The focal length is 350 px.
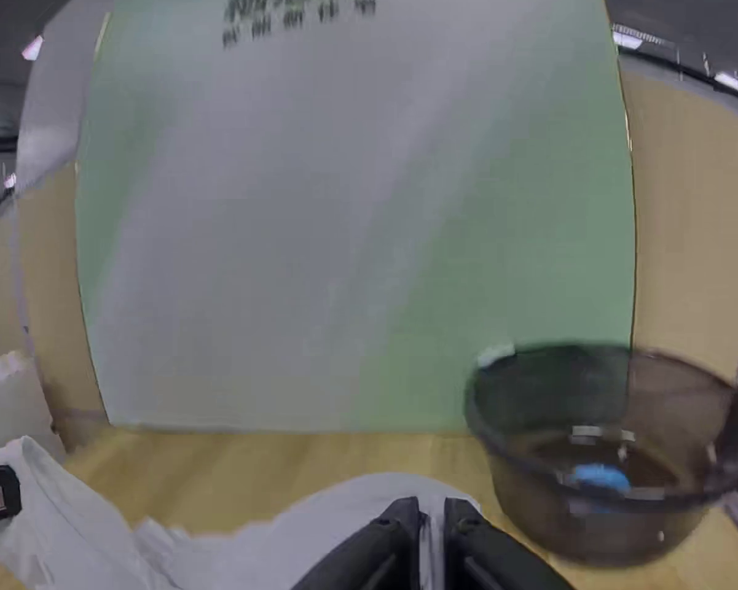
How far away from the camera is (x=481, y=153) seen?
49.9cm

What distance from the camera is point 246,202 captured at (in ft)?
1.868

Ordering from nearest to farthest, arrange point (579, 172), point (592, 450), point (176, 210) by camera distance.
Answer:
point (592, 450) < point (579, 172) < point (176, 210)

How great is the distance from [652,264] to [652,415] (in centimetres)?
27.2

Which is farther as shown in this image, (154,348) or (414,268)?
(154,348)

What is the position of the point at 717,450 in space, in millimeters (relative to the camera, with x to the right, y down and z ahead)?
(416, 171, 243)

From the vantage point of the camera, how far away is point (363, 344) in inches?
22.11

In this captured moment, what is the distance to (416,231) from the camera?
0.529 metres

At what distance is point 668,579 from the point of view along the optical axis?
0.174 metres

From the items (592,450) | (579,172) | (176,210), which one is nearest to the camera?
(592,450)

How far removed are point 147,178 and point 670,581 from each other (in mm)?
1001

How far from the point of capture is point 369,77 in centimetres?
51.6

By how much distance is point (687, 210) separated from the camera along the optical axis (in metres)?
0.462

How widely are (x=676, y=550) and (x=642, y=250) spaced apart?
1.566 ft

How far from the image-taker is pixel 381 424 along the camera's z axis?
0.572 metres

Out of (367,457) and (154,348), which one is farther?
(154,348)

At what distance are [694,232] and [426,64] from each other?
0.574 meters

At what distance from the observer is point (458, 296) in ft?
1.732

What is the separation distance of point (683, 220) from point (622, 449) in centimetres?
44.2

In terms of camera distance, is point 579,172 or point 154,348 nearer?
point 579,172

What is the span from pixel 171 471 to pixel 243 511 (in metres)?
0.203

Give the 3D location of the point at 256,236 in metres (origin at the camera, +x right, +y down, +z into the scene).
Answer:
(-0.189, -0.102, 0.572)

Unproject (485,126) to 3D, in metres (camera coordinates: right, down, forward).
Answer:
(0.169, -0.271, 0.493)
